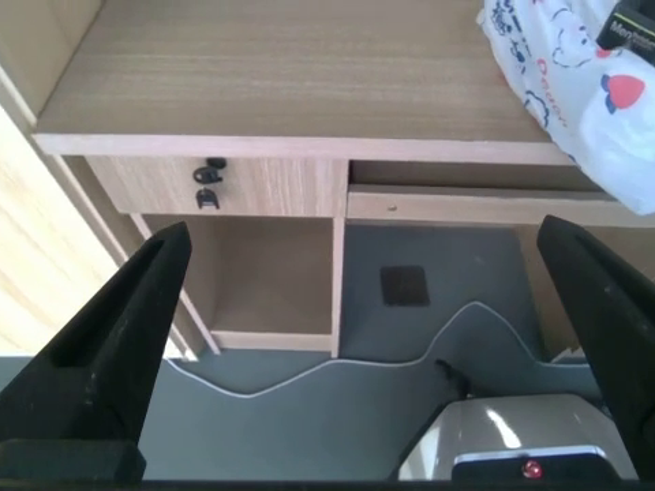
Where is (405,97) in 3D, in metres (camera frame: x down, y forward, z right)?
(-0.153, 0.474, 0.081)

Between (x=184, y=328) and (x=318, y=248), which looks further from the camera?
(x=318, y=248)

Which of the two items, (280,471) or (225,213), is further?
(280,471)

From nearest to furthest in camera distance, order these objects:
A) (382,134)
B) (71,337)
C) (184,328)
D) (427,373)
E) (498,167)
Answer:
(71,337) → (382,134) → (498,167) → (184,328) → (427,373)

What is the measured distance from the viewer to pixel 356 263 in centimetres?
116.8

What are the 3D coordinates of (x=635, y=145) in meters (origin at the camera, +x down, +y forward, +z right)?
(-0.077, 0.351, 0.236)

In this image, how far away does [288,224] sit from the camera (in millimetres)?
1089

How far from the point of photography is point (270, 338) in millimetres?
956

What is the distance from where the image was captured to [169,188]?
0.518 metres

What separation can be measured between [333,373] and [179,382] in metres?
0.346

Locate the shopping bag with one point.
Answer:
(621, 123)

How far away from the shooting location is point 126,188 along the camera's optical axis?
0.522 m

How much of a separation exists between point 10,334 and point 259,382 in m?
0.514

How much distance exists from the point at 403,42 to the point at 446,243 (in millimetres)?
750

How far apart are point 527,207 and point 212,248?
2.048 feet

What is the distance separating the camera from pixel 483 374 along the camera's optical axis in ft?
3.314

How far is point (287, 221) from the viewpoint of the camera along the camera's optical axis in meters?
1.093

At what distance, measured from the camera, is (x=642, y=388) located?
90mm
